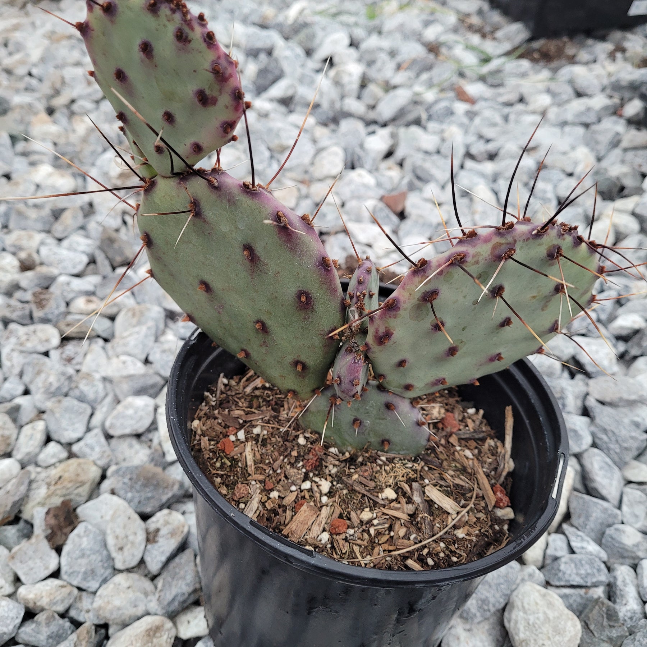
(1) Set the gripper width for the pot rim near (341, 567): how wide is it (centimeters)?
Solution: Around 13.8 centimeters
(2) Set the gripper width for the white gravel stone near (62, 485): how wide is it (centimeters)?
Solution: Around 2.4 centimeters
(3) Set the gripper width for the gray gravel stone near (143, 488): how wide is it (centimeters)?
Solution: Around 2.7 centimeters
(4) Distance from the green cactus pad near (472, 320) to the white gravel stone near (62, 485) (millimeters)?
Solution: Around 244 millimeters
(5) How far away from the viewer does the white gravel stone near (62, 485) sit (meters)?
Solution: Around 0.436 meters
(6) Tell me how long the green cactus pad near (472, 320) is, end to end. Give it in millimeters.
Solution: Around 98 millimeters
